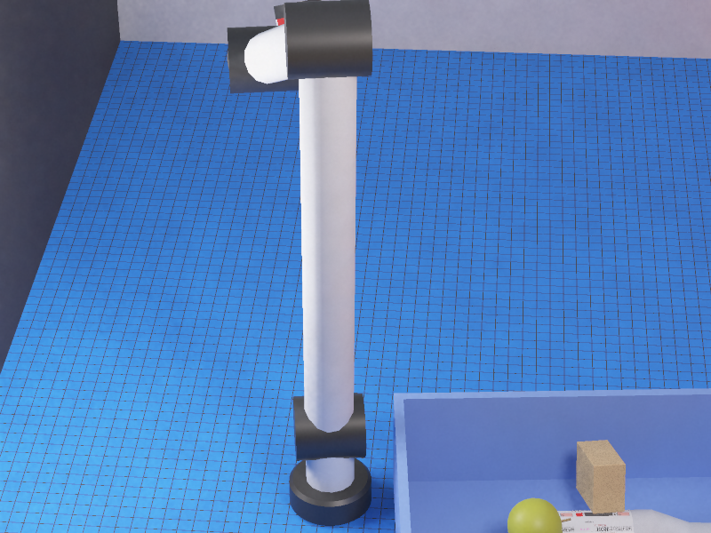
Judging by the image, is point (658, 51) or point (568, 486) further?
point (658, 51)

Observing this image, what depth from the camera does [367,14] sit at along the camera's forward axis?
1.79m

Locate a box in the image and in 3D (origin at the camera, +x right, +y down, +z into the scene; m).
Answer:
(601, 476), at (0.255, 0.219, 2.123)

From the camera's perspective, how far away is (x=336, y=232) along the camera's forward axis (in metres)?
1.95

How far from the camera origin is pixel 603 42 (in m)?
3.07

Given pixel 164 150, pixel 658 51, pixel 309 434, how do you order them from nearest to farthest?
pixel 309 434 → pixel 164 150 → pixel 658 51

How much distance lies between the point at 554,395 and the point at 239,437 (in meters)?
0.38

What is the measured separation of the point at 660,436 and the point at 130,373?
63.9 cm

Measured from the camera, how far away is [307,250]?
6.489 ft

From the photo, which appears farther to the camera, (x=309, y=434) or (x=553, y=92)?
(x=553, y=92)

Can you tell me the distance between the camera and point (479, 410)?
7.262ft

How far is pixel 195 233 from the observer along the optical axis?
268.8 centimetres

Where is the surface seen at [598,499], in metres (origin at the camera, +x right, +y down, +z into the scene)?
(0.254, 0.243, 2.129)

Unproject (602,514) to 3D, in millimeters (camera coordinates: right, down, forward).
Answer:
(258, 259, 2132)

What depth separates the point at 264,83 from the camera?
2.10 m

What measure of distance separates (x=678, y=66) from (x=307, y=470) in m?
1.12

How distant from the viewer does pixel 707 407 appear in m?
2.22

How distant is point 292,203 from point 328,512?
65.1 cm
